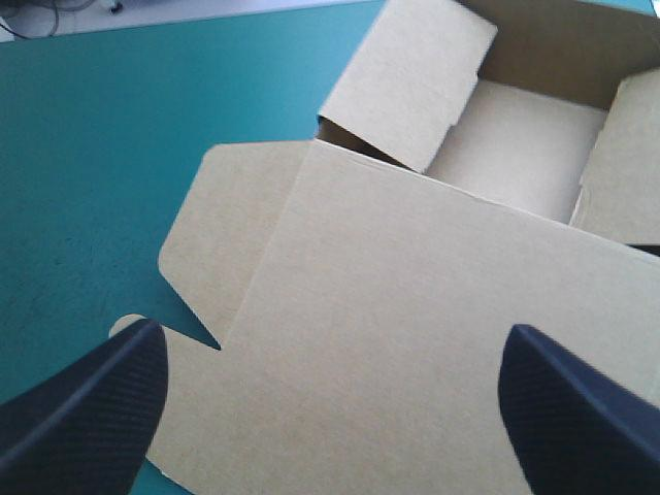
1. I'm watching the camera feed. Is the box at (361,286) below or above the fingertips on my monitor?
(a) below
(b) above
(b) above
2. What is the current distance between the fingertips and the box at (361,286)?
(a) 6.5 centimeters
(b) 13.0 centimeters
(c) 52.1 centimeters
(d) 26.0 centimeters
(d) 26.0 centimeters
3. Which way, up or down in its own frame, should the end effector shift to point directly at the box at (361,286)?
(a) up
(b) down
(b) down
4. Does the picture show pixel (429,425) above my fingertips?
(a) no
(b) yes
(a) no
